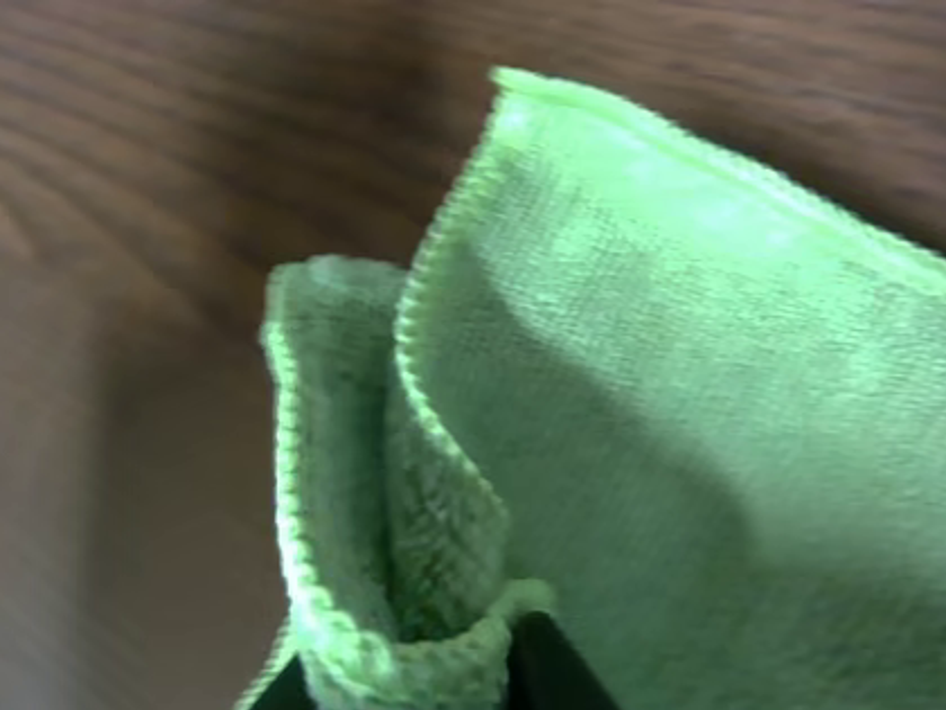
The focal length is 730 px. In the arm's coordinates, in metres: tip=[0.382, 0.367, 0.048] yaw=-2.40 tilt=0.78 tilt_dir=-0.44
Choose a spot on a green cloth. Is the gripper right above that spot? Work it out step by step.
Green cloth: at (683, 413)
Going straight down, the gripper lands at: (433, 671)
Gap right in the image ≈ 0.033 m
Gap up in the image ≈ 0.043 m
Image right, in the arm's axes = (cos(yaw), sin(yaw)) = (cos(-2.40), sin(-2.40)) = (-0.737, -0.675)
Image up, in the arm's axes = (-sin(yaw), cos(yaw)) = (0.675, -0.737)
Move = gap right * image right + gap up * image up = 0.033 * (-0.737, -0.675) + 0.043 * (0.675, -0.737) = (0.005, -0.054) m
New position = tip + move = (0.382, 0.367) + (0.005, -0.054) = (0.387, 0.313) m
Length of the move = sqrt(0.005^2 + (-0.054)^2) = 0.054 m
Lined up (within 0.02 m)? 0.054 >= 0.02, so no
